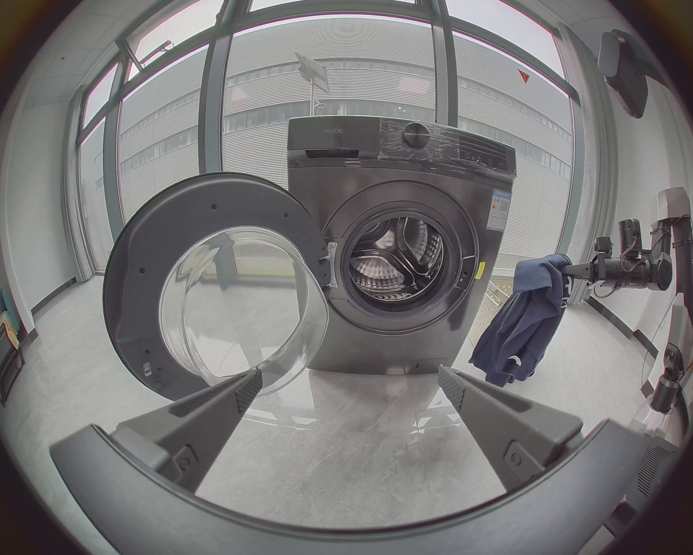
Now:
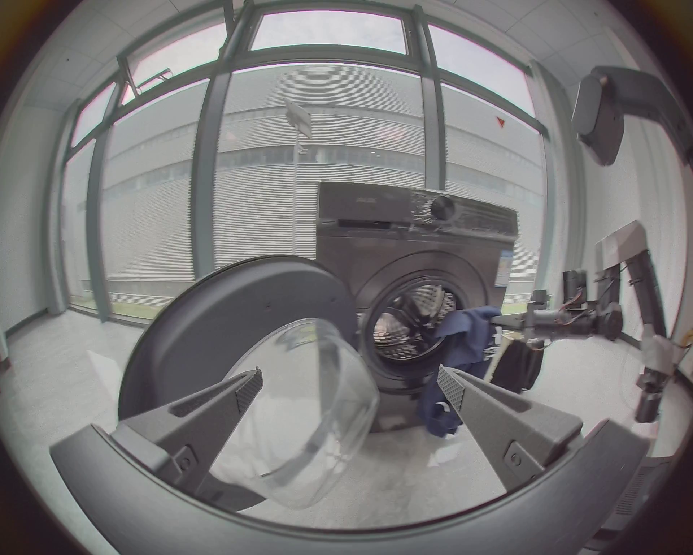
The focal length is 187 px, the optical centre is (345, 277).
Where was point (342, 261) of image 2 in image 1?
[313, 190]
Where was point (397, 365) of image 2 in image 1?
[380, 305]
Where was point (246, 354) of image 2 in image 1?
[194, 243]
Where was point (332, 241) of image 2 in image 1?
[302, 172]
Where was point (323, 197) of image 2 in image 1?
[291, 131]
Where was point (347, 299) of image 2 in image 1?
[307, 219]
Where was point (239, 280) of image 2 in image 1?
[191, 185]
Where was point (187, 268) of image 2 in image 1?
hidden
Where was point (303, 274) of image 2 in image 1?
[249, 186]
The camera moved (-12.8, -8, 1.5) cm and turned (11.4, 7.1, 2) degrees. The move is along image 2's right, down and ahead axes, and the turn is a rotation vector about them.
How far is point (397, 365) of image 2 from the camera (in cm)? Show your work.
Match in image 1: (380, 305)
Lens distortion: too large to triangulate
Estimated depth ≈ 55.9 cm
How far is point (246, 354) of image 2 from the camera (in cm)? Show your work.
Match in image 1: (194, 243)
Lens distortion: too large to triangulate
Estimated depth ≈ 17.5 cm
